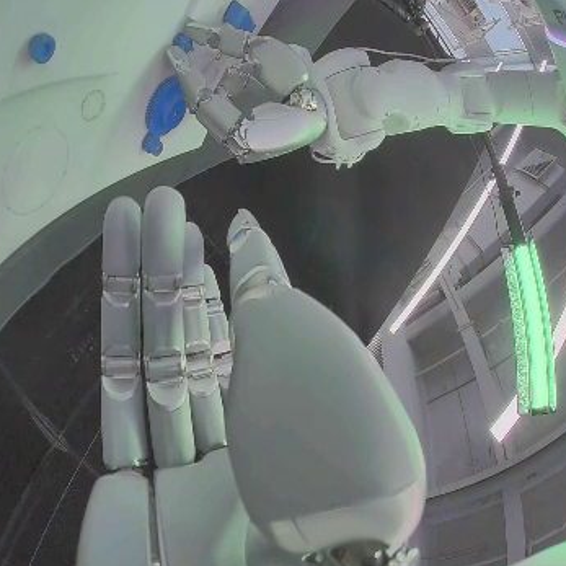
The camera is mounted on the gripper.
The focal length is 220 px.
distance the surface at (x=353, y=211) to the surface at (x=442, y=343): 7.3 feet
distance the surface at (x=418, y=421) to the surface at (x=382, y=341): 2.7 feet
distance the surface at (x=457, y=304) to the surface at (x=209, y=145): 8.4 feet
greater camera distance (the surface at (x=353, y=211), the surface at (x=382, y=341)): The surface at (x=382, y=341)
